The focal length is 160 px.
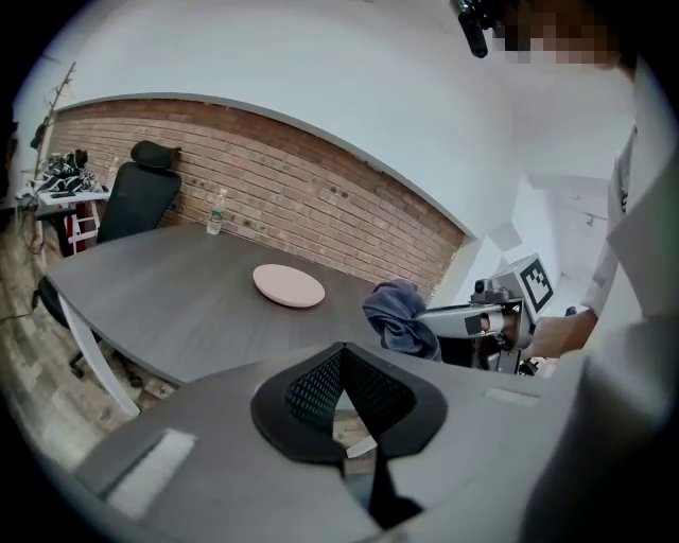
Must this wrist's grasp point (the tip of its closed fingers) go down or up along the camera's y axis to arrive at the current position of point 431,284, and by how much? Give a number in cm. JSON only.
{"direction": "down", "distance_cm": 9.3}

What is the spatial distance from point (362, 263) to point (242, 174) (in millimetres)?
902

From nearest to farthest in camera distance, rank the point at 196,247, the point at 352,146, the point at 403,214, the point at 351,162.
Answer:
the point at 196,247, the point at 352,146, the point at 351,162, the point at 403,214

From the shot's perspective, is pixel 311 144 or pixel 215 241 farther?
pixel 311 144

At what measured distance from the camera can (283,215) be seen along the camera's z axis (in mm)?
852

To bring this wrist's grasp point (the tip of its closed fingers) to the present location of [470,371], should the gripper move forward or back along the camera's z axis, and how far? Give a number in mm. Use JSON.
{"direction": "back", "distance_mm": 58}

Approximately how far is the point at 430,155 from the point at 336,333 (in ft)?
3.451

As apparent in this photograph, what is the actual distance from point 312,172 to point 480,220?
1255 mm

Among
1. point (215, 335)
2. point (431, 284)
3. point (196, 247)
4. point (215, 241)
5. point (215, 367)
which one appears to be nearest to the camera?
point (215, 367)

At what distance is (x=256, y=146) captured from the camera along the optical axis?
691 mm

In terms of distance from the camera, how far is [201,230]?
2.107 ft

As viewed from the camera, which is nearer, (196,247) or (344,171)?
(196,247)

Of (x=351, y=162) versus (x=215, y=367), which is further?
(x=351, y=162)

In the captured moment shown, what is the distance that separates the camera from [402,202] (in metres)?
0.979

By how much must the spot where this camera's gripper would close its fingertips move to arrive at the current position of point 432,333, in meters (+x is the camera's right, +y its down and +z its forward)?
(0.090, 0.018, 0.042)

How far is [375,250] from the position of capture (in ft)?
3.434

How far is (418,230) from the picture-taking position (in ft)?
3.524

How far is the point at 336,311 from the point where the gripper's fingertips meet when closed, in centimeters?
46.2

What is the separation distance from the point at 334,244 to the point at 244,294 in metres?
0.647

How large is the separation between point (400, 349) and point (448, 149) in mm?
1184

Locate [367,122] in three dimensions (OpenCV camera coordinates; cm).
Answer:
(13.1, -74.0, 64.1)

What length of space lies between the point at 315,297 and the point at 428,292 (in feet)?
3.711

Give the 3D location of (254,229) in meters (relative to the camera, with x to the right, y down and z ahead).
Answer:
(-0.502, -0.219, 0.836)

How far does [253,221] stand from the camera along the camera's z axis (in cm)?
82.0

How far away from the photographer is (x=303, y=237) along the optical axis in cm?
91.7

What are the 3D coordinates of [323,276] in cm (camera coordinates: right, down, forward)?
(-9.8, 4.4, 83.0)

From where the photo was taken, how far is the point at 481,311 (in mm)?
137
